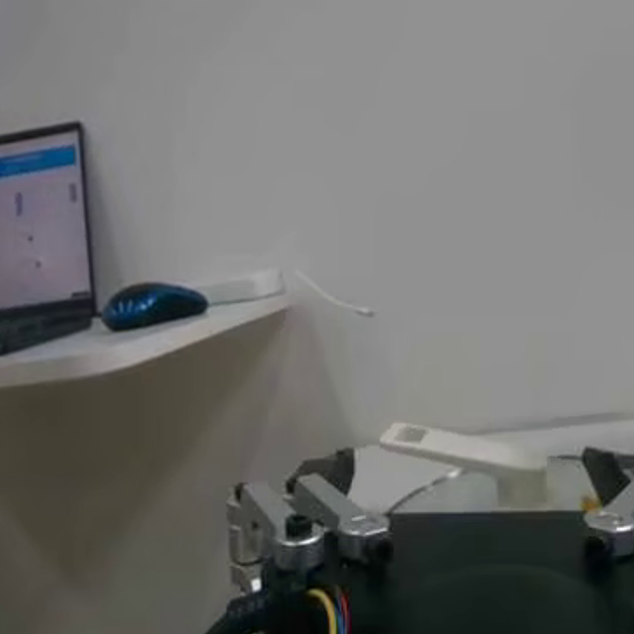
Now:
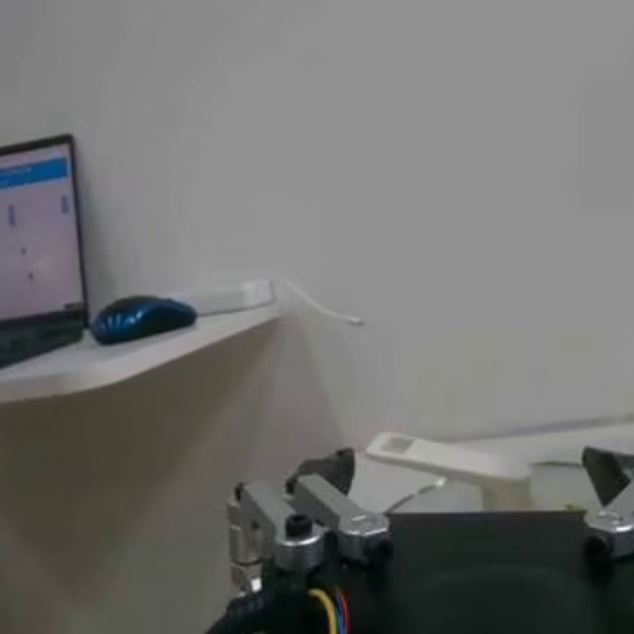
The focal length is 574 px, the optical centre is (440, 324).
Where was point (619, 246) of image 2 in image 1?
[632, 238]
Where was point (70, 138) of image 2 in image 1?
[79, 125]
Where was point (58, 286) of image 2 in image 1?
[65, 275]
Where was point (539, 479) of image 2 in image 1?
[553, 472]
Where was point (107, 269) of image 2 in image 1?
[115, 258]
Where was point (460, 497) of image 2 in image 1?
[474, 488]
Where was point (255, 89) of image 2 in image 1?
[266, 77]
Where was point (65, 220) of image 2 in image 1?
[73, 208]
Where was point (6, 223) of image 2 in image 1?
[13, 211]
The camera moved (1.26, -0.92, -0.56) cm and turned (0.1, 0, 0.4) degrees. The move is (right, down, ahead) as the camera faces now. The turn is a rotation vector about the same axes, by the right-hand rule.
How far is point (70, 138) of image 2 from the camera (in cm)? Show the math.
Match in image 1: (79, 125)
Lens distortion: small
Corrected for the turn = (79, 125) rotated by (-0.1, 0, -0.4) degrees = (78, 129)
Disparity in y = 129 - 138 = -9 px, too small to triangulate
Depth ≈ 70.3 cm
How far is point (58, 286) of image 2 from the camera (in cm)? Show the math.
Match in image 1: (65, 275)
Lens distortion: small
Corrected for the turn = (65, 275) rotated by (-0.1, 0, -0.4) degrees = (65, 279)
Disparity in x = 65 - 58 = 7 px, too small to triangulate
Depth ≈ 69.8 cm
